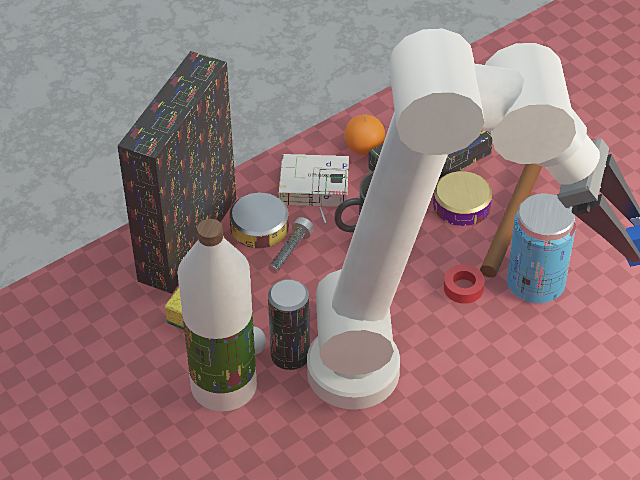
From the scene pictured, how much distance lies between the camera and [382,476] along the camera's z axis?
192.3cm

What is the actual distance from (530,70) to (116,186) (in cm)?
181.4

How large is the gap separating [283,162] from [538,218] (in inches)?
16.89

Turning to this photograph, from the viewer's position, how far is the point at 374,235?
1.783m

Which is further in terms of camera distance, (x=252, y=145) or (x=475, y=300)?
(x=252, y=145)

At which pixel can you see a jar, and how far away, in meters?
(540, 249), 2.019 meters

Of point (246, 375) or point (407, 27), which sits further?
point (407, 27)

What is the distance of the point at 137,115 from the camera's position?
3.523 metres

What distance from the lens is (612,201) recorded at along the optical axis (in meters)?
1.850

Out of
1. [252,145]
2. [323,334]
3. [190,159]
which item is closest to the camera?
[323,334]

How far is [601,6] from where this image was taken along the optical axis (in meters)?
2.534

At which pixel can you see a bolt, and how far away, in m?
[299,233], 2.170 m

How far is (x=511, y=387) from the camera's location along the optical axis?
2014 mm

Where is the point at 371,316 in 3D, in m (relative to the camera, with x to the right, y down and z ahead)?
(0.064, 0.095, 1.886)

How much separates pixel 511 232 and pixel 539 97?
526 millimetres

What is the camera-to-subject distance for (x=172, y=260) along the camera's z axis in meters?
2.085

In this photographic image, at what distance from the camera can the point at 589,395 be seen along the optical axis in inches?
78.92

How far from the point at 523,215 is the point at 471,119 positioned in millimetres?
431

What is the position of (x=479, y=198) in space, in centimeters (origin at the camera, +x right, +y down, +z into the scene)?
(23.1, -6.0, 219.5)
